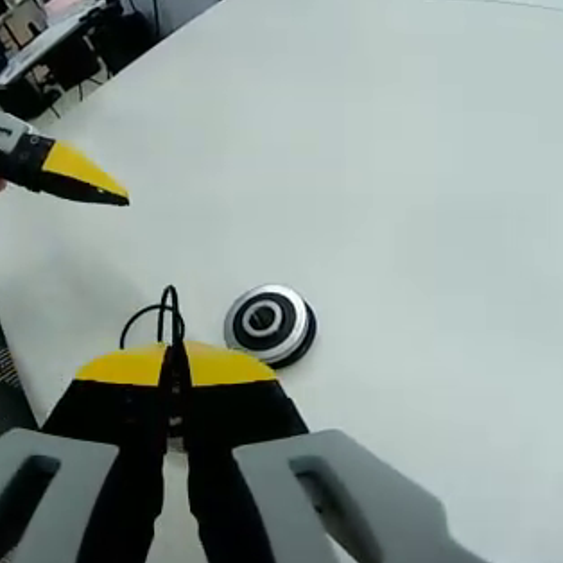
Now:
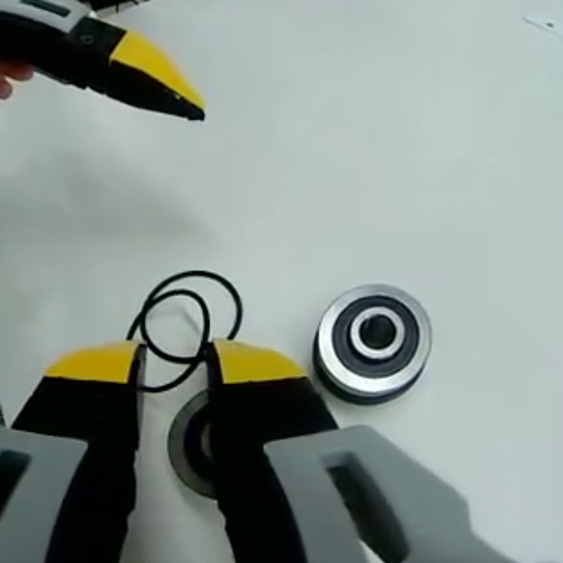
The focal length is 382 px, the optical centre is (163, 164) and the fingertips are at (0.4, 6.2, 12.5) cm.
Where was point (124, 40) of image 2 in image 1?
[52, 151]
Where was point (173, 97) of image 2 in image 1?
[97, 192]
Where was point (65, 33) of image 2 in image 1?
[8, 154]
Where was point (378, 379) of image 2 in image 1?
[265, 351]
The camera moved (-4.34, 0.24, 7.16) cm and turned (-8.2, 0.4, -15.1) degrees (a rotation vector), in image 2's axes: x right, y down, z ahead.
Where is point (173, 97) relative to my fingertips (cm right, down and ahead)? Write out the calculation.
Match in image 1: (97, 192)
Lens distortion: small
Without the rotation = (97, 192) rotated by (8.2, -0.4, 15.1) degrees = (96, 119)
Parallax in x = 96 − 173 = -77 px
Pixels from centre = 96 − 163 = -67 px
Depth = (focal length × move right − pixels from centre × move ahead) / parallax = (382 × (-4.34) − (-67) × 7.16) / (-77) = (-1657.88 − (-479.72)) / (-77) = -1178.16 / (-77) = 15.3 cm
Right of the camera = (x − centre x) × depth / focal length = (173 − 163) × 15.3 / 382 = 0.4 cm
Down from the camera = (y − centre y) × depth / focal length = (97 − 164) × 15.3 / 382 = -2.7 cm
Offset = (right, down, depth) − fingertips = (0.4, -2.7, 15.3) − (0.4, 6.2, 12.5) = (0.0, -8.9, 2.8) cm
Between the fingers? no
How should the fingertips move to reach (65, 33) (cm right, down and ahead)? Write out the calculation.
Match in image 1: (8, 154)
Lens distortion: too large to triangulate
Depth ≈ 15.6 cm
Right of the camera ≈ -4.3 cm
Down from the camera ≈ -5.8 cm
Offset = (right, down, depth) − fingertips = (-4.3, -5.8, 15.6) − (0.4, 6.2, 12.5) = (-4.7, -12.0, 3.1) cm
Between the fingers? no
